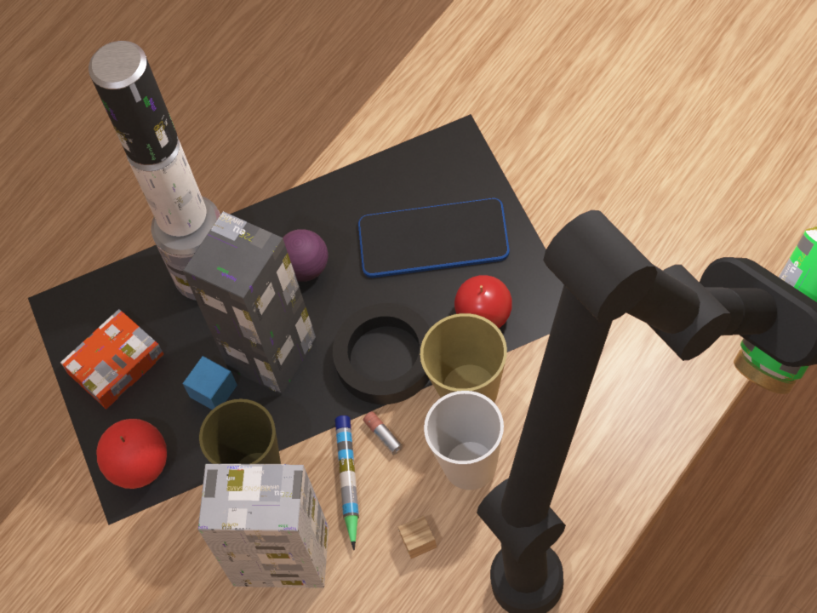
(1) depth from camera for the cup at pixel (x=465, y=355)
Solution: Roughly 1.66 metres
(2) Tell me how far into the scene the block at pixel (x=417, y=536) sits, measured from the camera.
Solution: Roughly 1.57 metres
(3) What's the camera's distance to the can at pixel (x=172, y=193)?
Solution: Roughly 1.58 metres
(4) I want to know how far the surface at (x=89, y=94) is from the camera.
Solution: Roughly 2.91 metres
